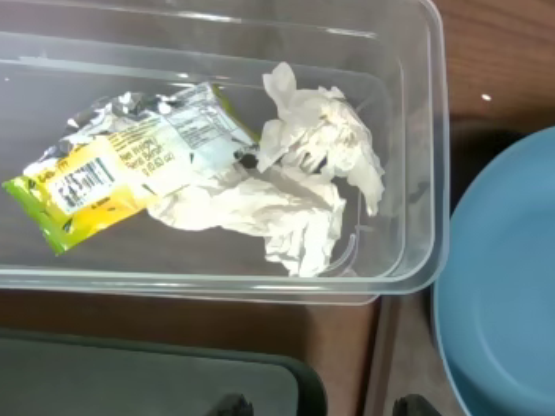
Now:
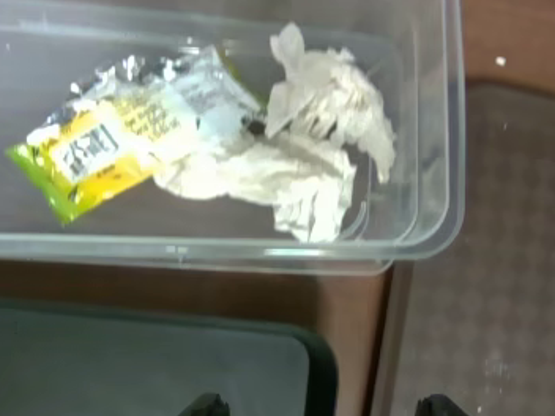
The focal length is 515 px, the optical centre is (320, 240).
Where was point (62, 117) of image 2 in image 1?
[59, 151]
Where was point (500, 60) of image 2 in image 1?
[486, 96]
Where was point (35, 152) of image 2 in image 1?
[31, 184]
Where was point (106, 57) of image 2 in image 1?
[103, 93]
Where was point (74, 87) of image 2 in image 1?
[72, 122]
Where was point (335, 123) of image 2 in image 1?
[325, 158]
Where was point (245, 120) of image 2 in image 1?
[238, 154]
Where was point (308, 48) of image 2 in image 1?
[299, 85]
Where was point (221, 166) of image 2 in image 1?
[214, 198]
